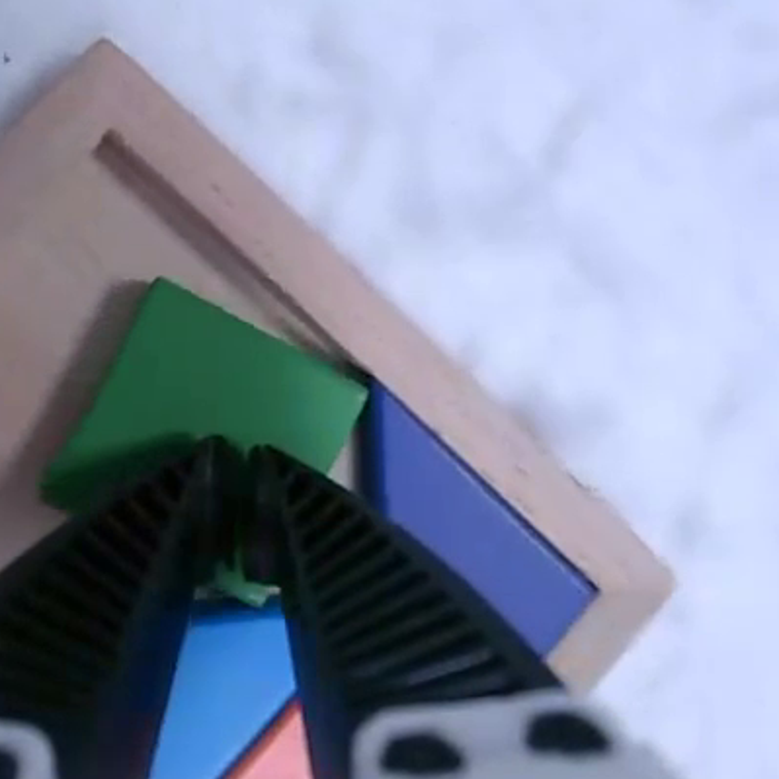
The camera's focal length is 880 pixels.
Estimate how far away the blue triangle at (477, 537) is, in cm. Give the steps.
True size ≈ 4.3 cm
Edge pixels: (364, 430), (571, 626)
Size in pixels = sqrt((571 - 364)^2 + (626 - 430)^2) = 285 px
Depth = focal length * true size / size in pixels = 880 * 4.3 / 285 = 13.3 cm
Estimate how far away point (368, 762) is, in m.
0.072
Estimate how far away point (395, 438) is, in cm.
12.7
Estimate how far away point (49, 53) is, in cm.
12.8
